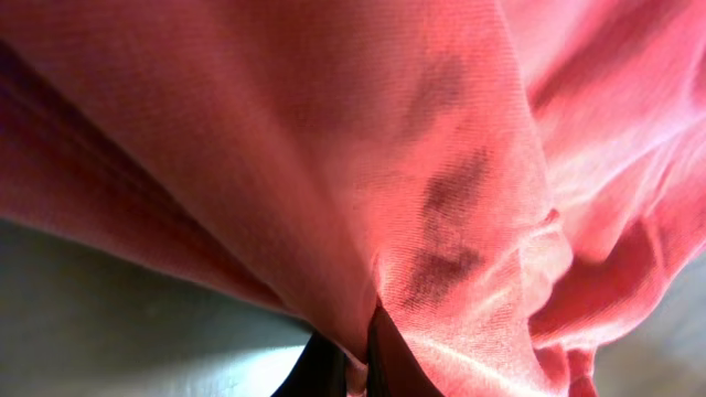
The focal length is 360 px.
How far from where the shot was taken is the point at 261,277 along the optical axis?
0.079 metres

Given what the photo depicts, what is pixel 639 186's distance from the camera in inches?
5.02

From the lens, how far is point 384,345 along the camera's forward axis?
0.230ft

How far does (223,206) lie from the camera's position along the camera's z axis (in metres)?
0.069

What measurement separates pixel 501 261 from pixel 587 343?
9.2 cm

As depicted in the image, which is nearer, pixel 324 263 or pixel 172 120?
pixel 172 120

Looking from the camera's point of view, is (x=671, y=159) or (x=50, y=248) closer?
(x=50, y=248)

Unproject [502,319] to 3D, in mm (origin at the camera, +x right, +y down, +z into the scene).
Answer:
(48, 39, 116)

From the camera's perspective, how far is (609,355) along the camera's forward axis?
186mm

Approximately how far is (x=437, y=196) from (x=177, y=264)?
61 mm

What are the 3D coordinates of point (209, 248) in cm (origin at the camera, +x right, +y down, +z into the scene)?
(-3.1, 1.0, 7.5)

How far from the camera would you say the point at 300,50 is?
6.4cm

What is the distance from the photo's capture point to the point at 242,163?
67 millimetres

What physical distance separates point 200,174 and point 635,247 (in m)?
0.159

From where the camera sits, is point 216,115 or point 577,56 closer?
point 216,115

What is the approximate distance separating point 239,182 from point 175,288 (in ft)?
0.092

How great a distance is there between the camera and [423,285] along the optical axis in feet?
0.326

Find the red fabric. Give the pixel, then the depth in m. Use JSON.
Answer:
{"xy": [463, 199], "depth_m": 0.092}
